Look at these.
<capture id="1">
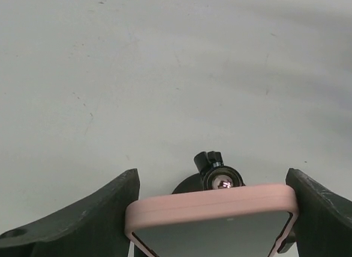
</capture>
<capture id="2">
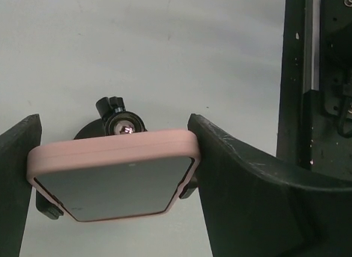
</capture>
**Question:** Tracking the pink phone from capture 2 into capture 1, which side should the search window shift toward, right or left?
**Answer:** Right.

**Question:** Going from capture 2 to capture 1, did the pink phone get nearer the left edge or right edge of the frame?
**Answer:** Right edge.

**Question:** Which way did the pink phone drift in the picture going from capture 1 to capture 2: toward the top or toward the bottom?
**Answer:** Toward the top.

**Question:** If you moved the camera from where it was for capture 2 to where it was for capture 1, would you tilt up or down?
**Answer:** Up.

